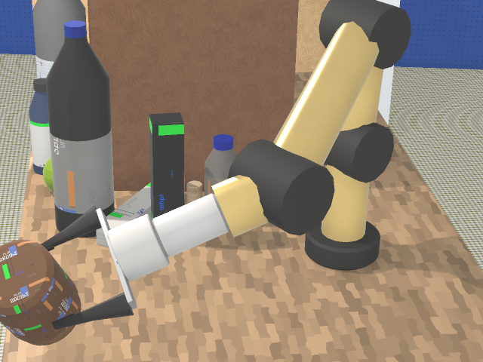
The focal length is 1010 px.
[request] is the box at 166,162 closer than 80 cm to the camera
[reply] Nope
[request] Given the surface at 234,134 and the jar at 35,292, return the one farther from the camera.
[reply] The surface at 234,134
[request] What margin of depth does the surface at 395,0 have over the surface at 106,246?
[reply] 229 cm
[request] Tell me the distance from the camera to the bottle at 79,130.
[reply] 140 cm
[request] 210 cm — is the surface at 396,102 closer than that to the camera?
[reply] Nope
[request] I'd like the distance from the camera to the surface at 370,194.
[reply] 162 cm
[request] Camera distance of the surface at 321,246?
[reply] 141 cm
